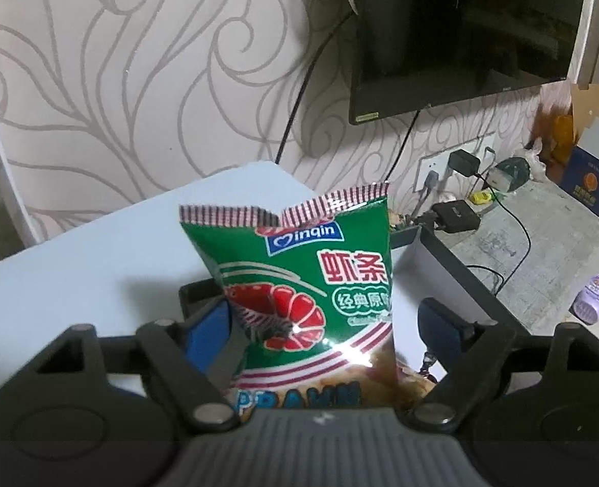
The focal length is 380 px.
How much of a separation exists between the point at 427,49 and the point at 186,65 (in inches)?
13.69

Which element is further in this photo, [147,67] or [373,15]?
[373,15]

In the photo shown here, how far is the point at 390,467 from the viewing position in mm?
50

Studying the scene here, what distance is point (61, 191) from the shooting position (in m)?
0.39

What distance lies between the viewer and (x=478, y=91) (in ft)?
2.06

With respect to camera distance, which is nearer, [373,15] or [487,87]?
[373,15]

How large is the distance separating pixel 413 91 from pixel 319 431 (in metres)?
0.56

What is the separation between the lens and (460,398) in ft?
0.21

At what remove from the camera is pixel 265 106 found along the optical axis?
0.50 metres

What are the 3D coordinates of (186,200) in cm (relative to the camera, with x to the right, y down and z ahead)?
(-10.7, -3.9, 34.5)

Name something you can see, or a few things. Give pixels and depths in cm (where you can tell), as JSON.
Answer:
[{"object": "wall TV", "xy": [466, 0], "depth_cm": 46.8}, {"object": "green prawn-cracker bag", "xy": [313, 300]}, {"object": "white table", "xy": [63, 285], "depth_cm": 25.8}]

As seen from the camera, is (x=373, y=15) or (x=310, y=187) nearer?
(x=373, y=15)

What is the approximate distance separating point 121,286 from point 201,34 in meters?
0.30

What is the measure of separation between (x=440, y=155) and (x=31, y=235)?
2.650 ft

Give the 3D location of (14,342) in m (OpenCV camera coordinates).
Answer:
(-0.210, 0.077, 0.212)

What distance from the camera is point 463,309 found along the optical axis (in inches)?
8.92

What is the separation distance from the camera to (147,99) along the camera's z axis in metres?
0.40

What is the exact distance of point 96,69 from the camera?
0.34 m
